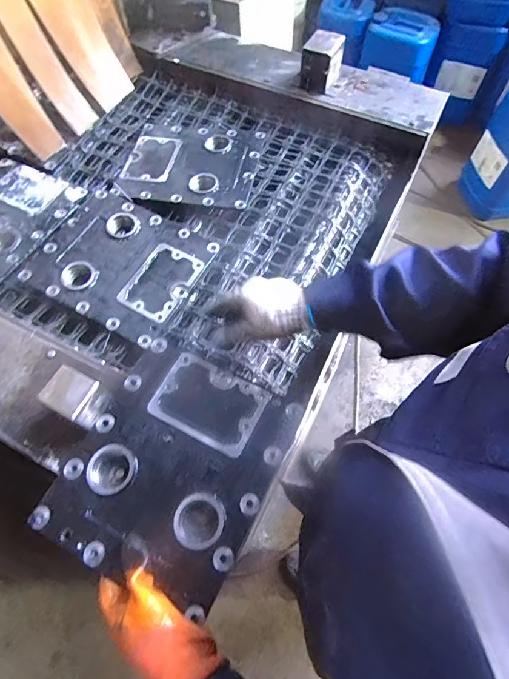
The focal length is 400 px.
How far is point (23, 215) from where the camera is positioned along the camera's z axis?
68.2 centimetres

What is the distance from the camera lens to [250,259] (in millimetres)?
660

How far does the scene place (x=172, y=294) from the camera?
618 mm

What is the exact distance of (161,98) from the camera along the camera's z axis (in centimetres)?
84.5

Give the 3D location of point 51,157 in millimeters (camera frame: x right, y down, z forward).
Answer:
(-387, -345, 752)

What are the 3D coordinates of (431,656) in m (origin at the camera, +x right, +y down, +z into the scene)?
(0.079, 0.141, 0.176)

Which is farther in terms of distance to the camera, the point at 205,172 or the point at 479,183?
the point at 479,183

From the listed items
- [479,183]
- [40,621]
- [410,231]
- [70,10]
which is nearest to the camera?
[70,10]

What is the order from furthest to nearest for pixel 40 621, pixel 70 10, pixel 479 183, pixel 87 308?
pixel 479 183 > pixel 40 621 > pixel 70 10 > pixel 87 308

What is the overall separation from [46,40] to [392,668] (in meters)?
0.954

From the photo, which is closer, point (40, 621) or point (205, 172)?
point (205, 172)

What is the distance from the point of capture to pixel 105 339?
0.589 metres

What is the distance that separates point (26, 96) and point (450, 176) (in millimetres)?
1756

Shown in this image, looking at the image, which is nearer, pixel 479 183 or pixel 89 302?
pixel 89 302

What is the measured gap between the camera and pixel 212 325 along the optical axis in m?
0.612

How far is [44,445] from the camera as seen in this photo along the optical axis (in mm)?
483

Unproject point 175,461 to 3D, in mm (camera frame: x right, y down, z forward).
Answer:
(-90, 138, 450)

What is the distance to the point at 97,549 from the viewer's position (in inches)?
16.21

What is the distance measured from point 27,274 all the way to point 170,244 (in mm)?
227

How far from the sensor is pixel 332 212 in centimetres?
70.7

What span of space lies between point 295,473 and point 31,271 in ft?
3.092

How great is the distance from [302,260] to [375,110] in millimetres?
341
